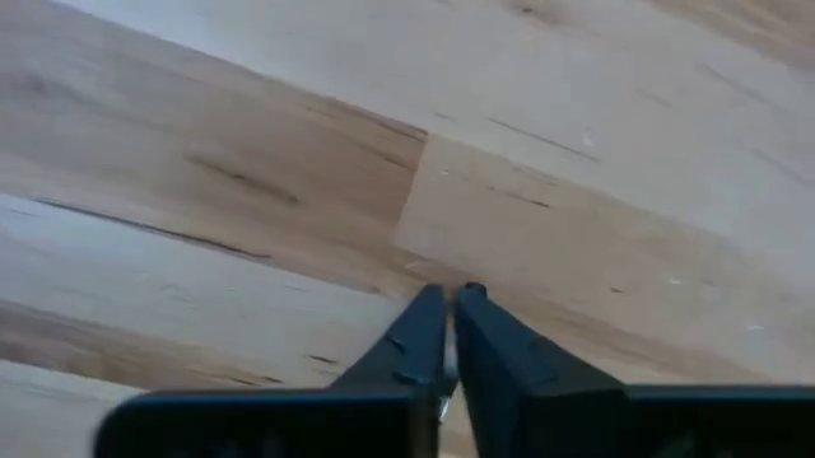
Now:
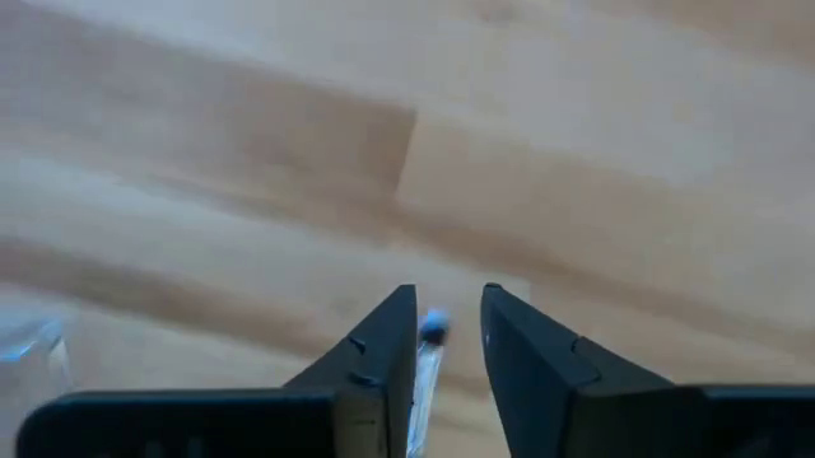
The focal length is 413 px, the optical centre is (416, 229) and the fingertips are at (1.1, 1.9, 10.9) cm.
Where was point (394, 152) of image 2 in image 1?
[394, 184]
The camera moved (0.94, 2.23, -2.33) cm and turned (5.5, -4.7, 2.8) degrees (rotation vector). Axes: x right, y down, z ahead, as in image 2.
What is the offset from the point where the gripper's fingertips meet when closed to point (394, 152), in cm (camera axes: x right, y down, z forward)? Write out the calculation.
Same point in image 1: (394, 184)
Lens distortion: small
Corrected for the turn = (394, 184) rotated by (-5.5, 4.7, -2.8) degrees = (427, 224)
Shift in y = 224 − 152 = 72 px
Pixels from centre = 224 − 229 = -5 px
Depth = (focal length × move down − pixels from centre × move ahead) / shift = (413 × 2.23 − (-5) × (-2.33)) / 72 = (920.99 − 11.65) / 72 = 909.34 / 72 = 12.6 cm
Right of the camera = (x − centre x) × depth / focal length = (394 − 416) × 12.6 / 413 = -0.7 cm
Down from the camera = (y − centre y) × depth / focal length = (152 − 229) × 12.6 / 413 = -2.3 cm
Offset = (right, down, depth) − fingertips = (-0.7, -2.3, 12.6) − (1.1, 1.9, 10.9) = (-1.8, -4.2, 1.7) cm
Between the fingers? no
